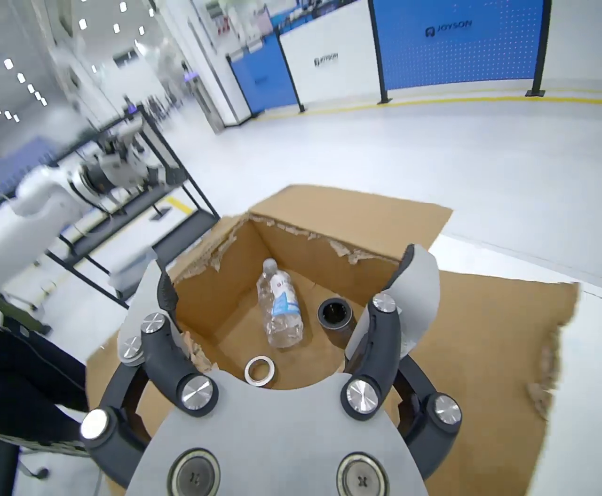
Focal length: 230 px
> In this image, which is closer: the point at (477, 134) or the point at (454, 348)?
the point at (454, 348)
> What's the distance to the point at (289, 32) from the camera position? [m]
2.87 m
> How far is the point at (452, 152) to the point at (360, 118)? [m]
1.37 m
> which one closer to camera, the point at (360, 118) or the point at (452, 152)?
the point at (452, 152)
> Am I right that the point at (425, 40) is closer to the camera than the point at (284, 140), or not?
yes
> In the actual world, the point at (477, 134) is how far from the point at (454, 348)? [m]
2.26 m
